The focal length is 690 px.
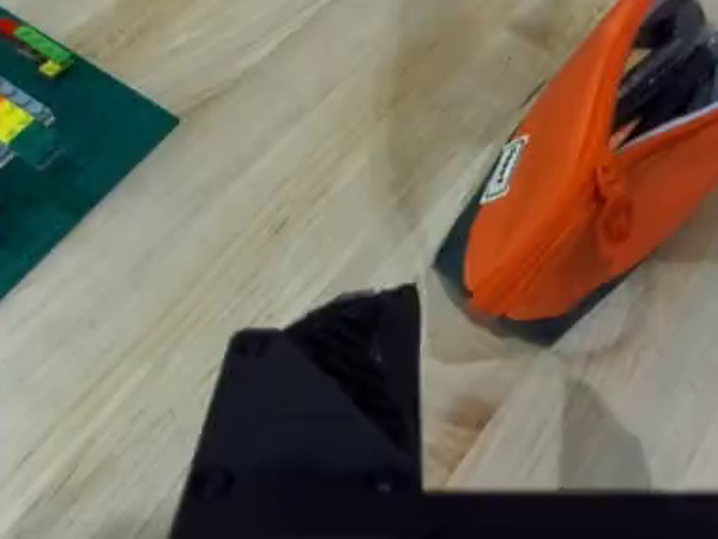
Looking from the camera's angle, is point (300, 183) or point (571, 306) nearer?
point (571, 306)

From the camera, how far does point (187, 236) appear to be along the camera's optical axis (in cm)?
36.3

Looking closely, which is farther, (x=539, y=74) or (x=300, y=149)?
(x=539, y=74)

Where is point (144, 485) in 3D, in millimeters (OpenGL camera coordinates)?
(-94, -95, -315)

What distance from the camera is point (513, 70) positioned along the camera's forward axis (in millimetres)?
417

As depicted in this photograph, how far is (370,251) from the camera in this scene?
36.4 centimetres

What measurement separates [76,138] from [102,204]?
42 mm

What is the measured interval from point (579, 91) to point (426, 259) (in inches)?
4.61

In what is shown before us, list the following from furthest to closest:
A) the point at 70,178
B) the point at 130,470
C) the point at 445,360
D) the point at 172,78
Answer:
the point at 172,78
the point at 70,178
the point at 445,360
the point at 130,470

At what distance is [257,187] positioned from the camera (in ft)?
1.23

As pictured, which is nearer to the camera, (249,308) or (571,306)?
(571,306)

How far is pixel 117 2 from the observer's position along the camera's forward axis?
0.42 metres

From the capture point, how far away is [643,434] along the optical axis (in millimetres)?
333

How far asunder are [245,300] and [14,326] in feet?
0.35

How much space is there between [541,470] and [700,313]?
0.13 meters

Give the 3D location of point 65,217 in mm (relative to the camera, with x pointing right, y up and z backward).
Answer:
(-147, 26, -361)

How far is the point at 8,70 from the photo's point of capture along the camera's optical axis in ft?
1.28

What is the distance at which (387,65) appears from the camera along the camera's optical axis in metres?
0.41

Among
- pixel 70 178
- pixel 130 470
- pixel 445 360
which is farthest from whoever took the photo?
pixel 70 178

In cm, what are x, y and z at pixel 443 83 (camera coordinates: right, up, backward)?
(5.2, 11.3, -41.0)

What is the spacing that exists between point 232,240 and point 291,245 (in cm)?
3.0

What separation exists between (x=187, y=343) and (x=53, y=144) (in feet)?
0.35

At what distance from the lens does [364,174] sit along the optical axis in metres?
0.38
